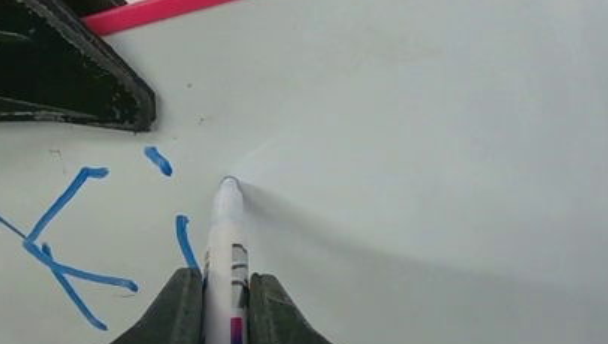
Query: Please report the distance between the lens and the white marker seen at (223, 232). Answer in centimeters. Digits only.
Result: 15.5
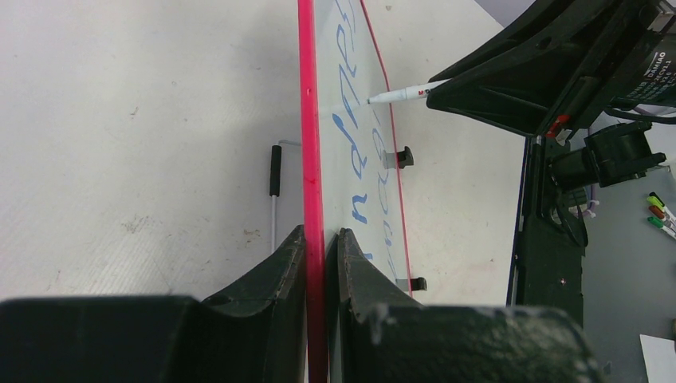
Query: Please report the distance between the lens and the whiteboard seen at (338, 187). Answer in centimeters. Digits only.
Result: 15.4
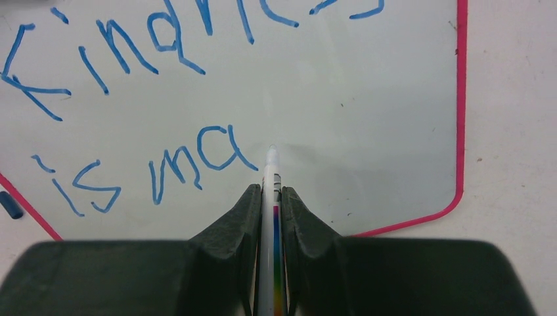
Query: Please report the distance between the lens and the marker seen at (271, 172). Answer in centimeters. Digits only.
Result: 15.8
